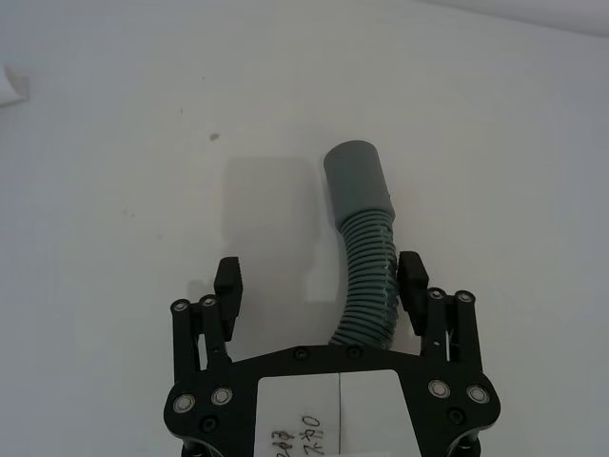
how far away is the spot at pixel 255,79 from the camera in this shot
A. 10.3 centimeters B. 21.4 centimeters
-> B
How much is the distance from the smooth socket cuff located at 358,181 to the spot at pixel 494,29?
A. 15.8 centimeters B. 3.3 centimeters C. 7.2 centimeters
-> A
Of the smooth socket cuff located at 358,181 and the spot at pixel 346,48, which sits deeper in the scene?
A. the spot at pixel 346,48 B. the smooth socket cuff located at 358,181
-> A
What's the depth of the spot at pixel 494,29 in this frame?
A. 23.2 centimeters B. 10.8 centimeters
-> A
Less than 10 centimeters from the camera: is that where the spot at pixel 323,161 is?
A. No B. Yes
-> A
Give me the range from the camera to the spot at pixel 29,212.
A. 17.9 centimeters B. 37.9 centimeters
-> A
